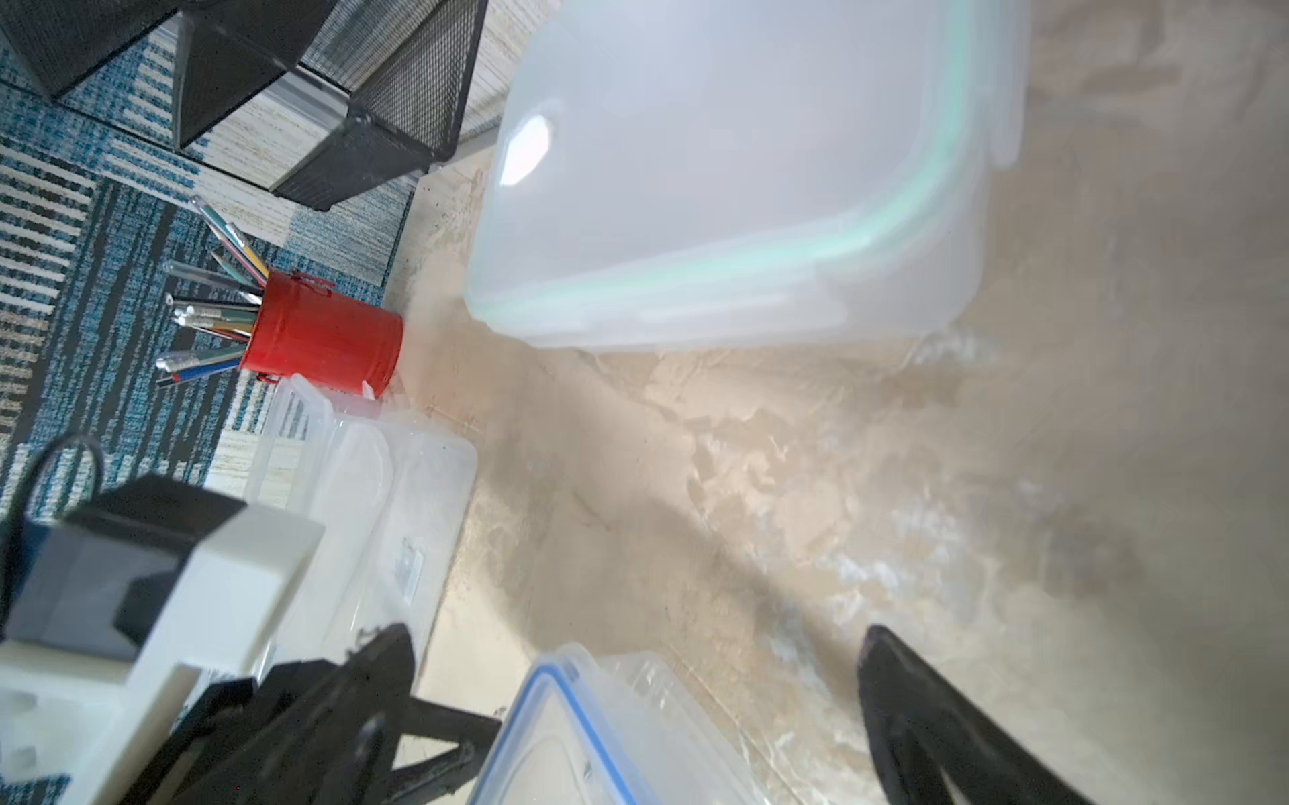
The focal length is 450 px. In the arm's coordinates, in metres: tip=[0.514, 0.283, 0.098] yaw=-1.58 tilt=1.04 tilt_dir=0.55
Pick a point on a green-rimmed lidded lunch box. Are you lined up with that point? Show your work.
Green-rimmed lidded lunch box: at (731, 175)
Where the gripper would land, going straight down: (801, 630)
Offset right in the picture ≈ 0.029 m (measured parallel to the ground, though from here the point appears left of the landing spot)
Offset up in the picture ≈ 0.103 m
Picture right, in the arm's axes = (cos(yaw), sin(yaw)) = (cos(-1.58), sin(-1.58)) = (-0.009, -1.000)
Picture up, in the arm's axes = (-sin(yaw), cos(yaw)) = (1.000, -0.009)
Move = offset right × picture right + offset up × picture up = 0.029 × (-0.009, -1.000) + 0.103 × (1.000, -0.009) = (0.103, -0.030) m
Goal = tip + move = (0.514, 0.283) + (0.103, -0.030) = (0.617, 0.253) m
Distance to move = √(0.103² + (-0.030)²) = 0.107 m
Lined up (within 0.02 m)? 0.107 ≥ 0.02, so no
